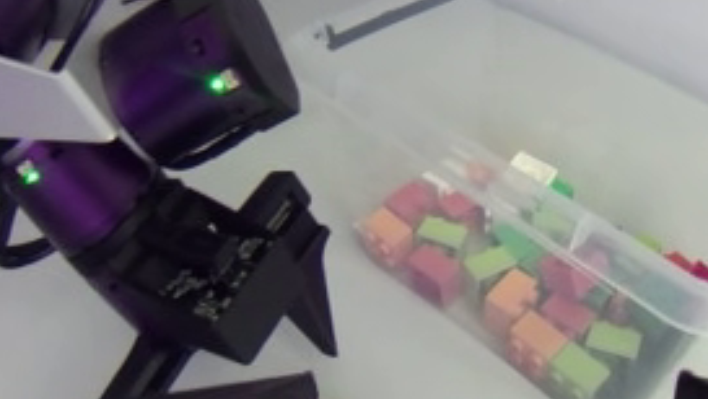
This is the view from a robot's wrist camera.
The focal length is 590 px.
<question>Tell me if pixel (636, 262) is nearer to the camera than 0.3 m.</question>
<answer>Yes.</answer>
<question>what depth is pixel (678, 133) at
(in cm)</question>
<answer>32.9</answer>
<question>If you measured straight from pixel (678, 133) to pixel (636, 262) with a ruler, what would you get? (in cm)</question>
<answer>19.0</answer>
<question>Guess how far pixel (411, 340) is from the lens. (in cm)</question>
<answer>38.2</answer>
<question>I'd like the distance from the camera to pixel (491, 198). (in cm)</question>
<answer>23.4</answer>
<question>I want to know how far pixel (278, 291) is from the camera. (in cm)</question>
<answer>21.7</answer>
